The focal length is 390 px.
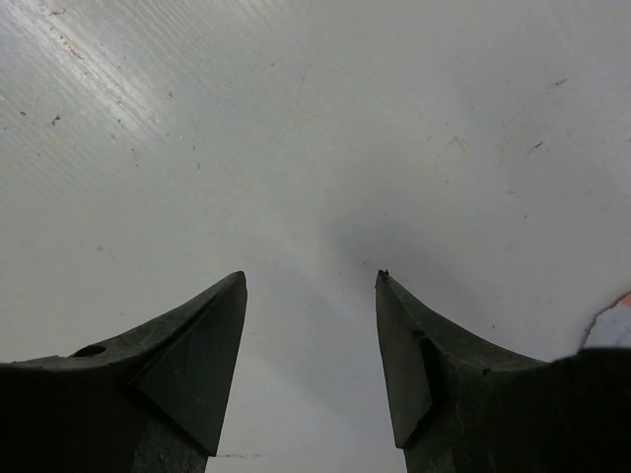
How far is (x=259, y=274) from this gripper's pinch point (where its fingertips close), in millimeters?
102

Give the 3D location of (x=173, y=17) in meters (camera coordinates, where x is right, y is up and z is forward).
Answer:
(-0.076, 0.109, 0.193)

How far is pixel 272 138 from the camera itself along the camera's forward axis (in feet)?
0.711

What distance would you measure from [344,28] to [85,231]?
186 mm

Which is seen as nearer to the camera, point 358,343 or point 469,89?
point 469,89

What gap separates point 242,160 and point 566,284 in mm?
230

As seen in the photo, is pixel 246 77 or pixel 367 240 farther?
pixel 367 240

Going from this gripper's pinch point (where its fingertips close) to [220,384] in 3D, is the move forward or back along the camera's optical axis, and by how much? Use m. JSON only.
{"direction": "back", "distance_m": 0.033}

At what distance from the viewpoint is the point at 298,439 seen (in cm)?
29.4

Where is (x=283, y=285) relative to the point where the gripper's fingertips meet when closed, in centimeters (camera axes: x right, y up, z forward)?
(-2.0, -1.4, 9.9)

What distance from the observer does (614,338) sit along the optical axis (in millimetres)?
261

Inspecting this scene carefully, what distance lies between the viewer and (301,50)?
202 mm

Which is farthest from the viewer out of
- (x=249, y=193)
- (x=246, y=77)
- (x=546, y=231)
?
(x=546, y=231)

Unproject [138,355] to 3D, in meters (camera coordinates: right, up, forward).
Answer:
(-0.035, -0.023, 0.073)

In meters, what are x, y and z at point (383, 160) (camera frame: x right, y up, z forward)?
(0.034, 0.043, 0.225)

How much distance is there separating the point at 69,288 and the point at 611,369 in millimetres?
276

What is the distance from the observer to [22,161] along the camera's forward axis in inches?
8.32

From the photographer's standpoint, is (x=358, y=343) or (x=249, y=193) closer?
(x=249, y=193)

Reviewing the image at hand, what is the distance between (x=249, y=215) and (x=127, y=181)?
7.1 centimetres

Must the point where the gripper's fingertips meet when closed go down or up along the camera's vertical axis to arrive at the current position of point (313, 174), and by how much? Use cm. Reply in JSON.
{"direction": "up", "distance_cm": 5.3}

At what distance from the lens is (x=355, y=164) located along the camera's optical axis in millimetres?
225

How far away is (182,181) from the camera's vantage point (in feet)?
0.726

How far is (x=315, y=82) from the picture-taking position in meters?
0.208

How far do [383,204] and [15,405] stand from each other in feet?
0.677

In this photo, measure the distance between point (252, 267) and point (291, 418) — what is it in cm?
12.5

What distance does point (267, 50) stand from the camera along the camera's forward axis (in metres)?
0.201

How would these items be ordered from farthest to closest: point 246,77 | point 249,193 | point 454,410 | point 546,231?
point 546,231 → point 249,193 → point 246,77 → point 454,410
